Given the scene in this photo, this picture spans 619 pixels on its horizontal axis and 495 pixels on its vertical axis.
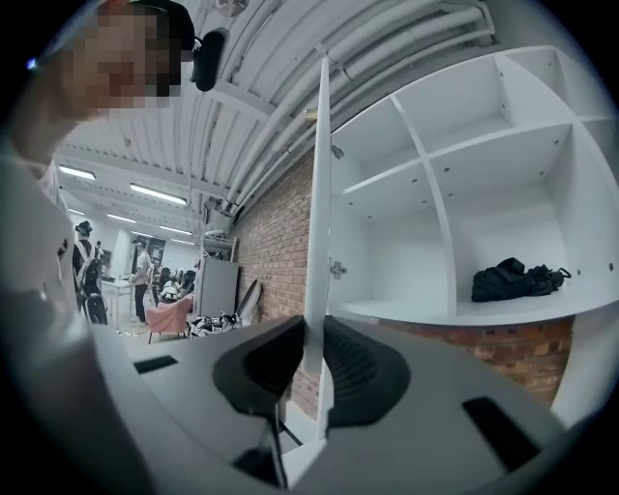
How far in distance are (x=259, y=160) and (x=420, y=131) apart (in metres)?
2.034

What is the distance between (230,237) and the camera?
3469 millimetres

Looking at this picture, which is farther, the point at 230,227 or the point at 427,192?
the point at 230,227

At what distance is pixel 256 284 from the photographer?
137.5cm

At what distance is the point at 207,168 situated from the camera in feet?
6.582

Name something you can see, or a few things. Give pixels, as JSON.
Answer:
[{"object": "open cabinet shelf", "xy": [455, 314]}, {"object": "black bag", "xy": [513, 279]}]

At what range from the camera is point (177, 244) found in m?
3.636

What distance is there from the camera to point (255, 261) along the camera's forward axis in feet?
5.684

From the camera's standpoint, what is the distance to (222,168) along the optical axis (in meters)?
2.034

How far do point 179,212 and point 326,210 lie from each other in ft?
15.538

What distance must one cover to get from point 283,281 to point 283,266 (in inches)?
5.05

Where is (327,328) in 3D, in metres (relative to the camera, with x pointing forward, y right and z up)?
(0.100, 0.011, -0.062)

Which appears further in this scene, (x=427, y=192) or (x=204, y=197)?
(x=204, y=197)

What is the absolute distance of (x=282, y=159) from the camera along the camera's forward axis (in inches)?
54.27

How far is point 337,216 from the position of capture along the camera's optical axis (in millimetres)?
446

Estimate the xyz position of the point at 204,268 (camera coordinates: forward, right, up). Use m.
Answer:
(1.797, -1.533, -0.325)

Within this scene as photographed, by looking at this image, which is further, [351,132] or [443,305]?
[351,132]

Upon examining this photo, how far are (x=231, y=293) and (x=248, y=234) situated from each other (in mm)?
956
